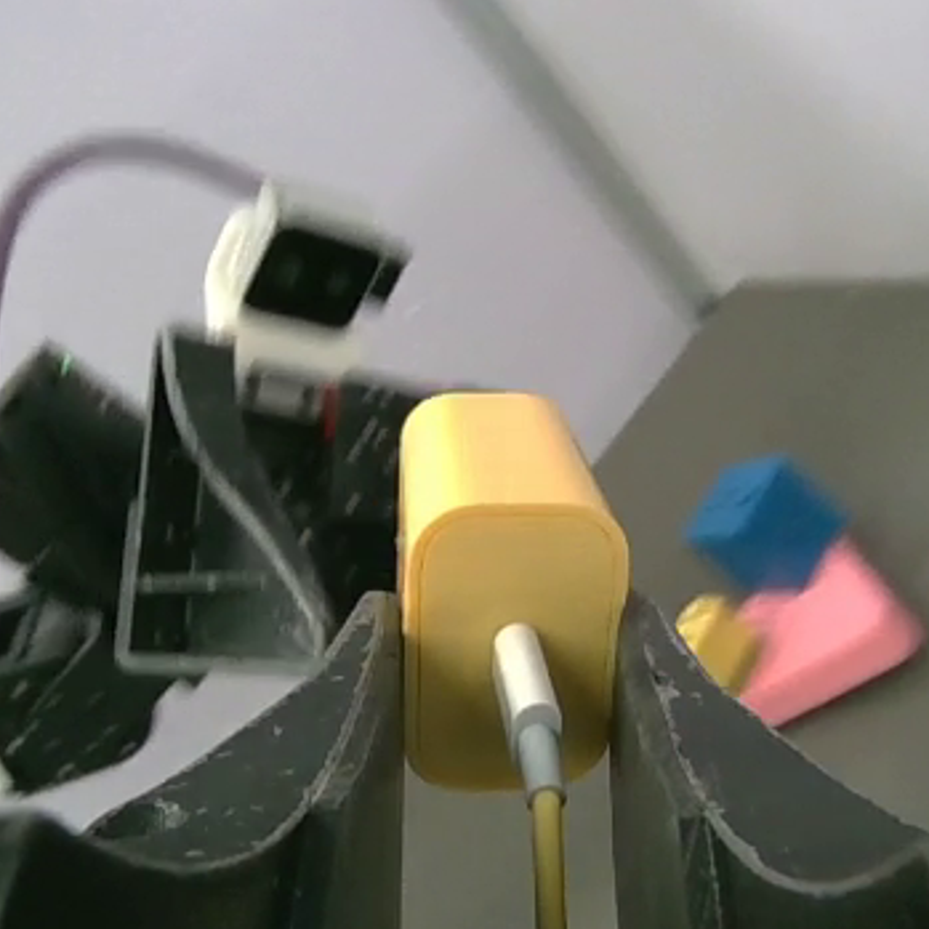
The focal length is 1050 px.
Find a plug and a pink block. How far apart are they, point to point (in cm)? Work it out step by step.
Plug: at (509, 531), depth ≈ 12.4 cm
Pink block: at (834, 634), depth ≈ 57.0 cm
Offset in the image plane ≈ 18.1 cm
Depth offset = 57.0 - 12.4 = 44.6 cm
Distance = √(offset in the image plane² + depth offset²) = √(18.1² + 44.6²) = 48.1 cm
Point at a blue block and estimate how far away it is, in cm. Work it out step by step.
Location: (765, 523)
Edge pixels: (715, 481), (815, 569)
Size in pixels = √((815 - 715)² + (569 - 481)²) = 133 px
Actual size ≈ 7.8 cm
Distance = focal length · actual size / size in pixels = 1050 · 7.8 / 133 = 61.6 cm
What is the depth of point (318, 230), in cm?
34.8
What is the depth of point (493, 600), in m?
0.126
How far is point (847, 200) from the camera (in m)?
0.804
